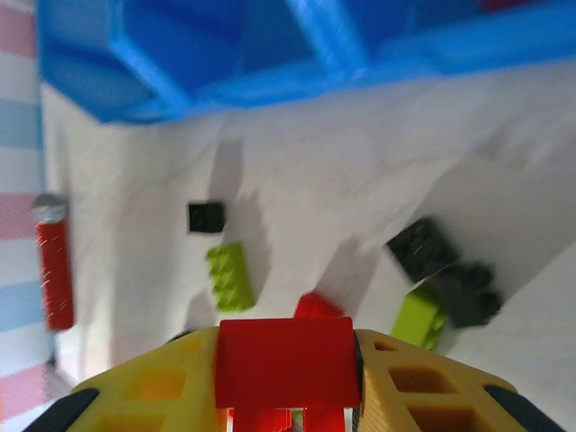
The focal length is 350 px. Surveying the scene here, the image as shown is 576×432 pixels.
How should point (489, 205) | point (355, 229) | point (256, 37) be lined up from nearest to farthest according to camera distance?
point (489, 205) < point (355, 229) < point (256, 37)

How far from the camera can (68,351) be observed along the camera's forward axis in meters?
0.633

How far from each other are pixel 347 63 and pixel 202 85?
0.134 metres

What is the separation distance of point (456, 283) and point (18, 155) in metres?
0.789

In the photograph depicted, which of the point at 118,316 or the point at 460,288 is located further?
the point at 118,316

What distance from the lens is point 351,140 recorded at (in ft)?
0.855

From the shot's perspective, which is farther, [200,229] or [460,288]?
[200,229]

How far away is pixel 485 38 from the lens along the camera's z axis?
0.519 ft

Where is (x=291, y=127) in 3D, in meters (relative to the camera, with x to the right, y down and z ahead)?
(0.006, -0.075, 0.294)

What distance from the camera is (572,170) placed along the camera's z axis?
0.183m

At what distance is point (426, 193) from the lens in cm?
23.0

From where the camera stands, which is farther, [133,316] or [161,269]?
[133,316]

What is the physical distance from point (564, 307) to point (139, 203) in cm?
43.0

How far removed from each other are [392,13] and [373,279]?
0.562 ft

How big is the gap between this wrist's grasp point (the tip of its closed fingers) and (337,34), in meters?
0.154

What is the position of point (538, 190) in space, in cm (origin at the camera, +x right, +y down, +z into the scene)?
(14.0, -1.5, 19.3)

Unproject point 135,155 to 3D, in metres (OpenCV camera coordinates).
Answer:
(-0.188, -0.079, 0.447)

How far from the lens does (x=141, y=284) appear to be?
1.506 feet

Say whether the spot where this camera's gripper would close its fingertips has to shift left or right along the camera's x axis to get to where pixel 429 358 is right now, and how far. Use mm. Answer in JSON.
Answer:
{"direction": "right", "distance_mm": 28}

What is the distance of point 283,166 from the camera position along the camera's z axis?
0.301 m

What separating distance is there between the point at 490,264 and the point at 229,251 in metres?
0.208

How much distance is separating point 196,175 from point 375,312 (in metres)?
0.228

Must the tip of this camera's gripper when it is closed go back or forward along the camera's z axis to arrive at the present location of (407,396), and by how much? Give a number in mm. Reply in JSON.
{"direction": "back", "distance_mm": 33}

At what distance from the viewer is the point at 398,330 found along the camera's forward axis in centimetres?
21.5

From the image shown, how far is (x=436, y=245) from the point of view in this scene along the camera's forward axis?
20.9cm

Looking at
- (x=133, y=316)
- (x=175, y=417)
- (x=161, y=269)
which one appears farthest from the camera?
(x=133, y=316)

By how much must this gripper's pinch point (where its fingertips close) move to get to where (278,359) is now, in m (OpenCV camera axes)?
(-0.003, -0.003, -0.014)
